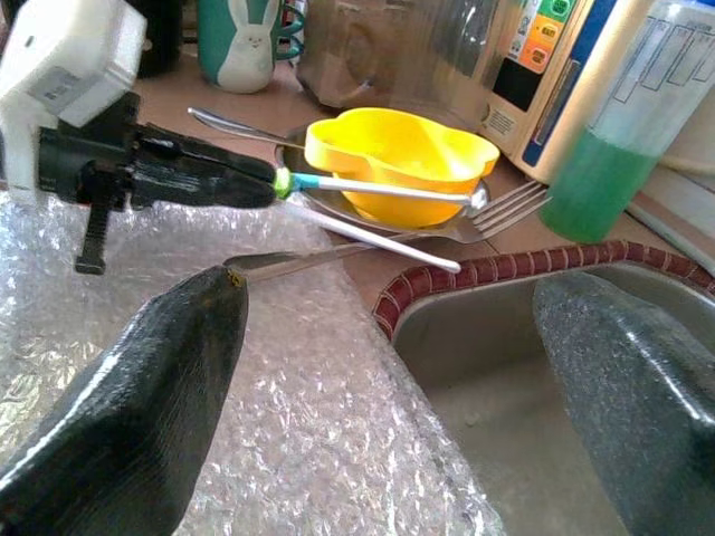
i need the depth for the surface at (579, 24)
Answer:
It's about 0.346 m away.
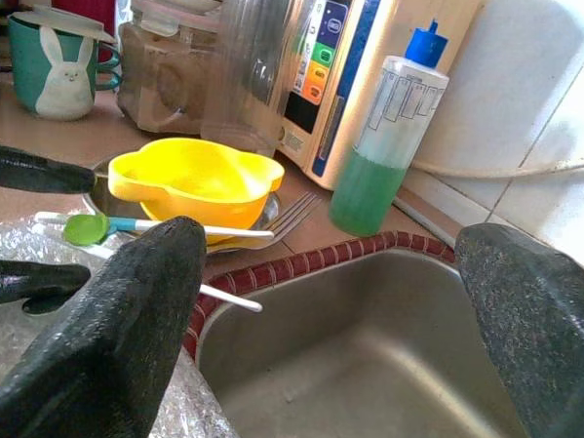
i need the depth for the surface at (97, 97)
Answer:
It's about 0.518 m away.
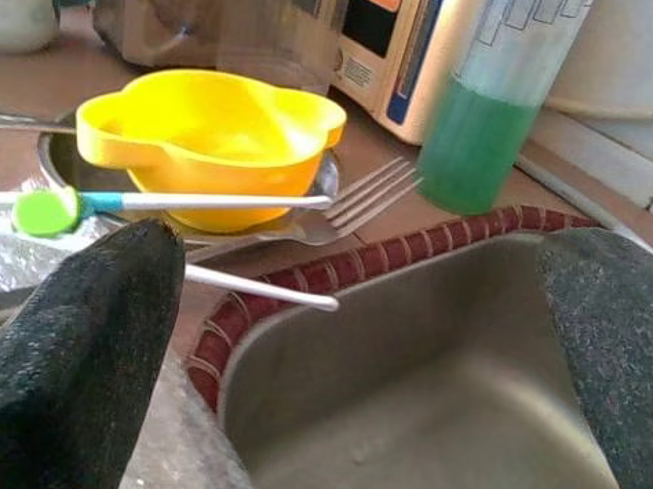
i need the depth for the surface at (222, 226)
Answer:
It's about 0.261 m away.
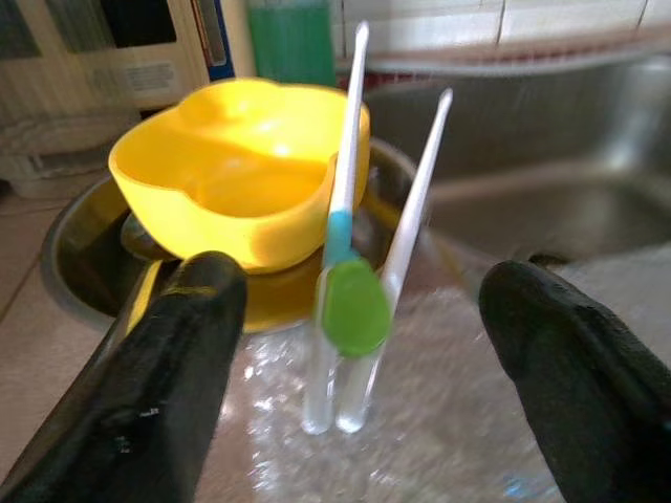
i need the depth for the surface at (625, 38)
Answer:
It's about 0.493 m away.
